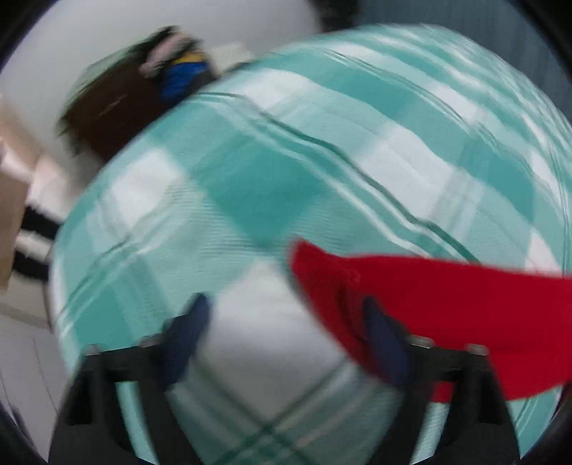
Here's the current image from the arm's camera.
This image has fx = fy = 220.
(1) 32 cm — is the teal-and-white checked bedspread at (x=250, y=200) closer than that to the camera? Write 1 for yes and 0 for no.
Solution: 1
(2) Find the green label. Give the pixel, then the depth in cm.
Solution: I don't see any green label in this image.
(3) I'm wondering how far the spot at pixel (x=448, y=286) is from the spot at pixel (x=427, y=196). I need it in cm. Tell me briefly.
Solution: 6.8 cm or so.
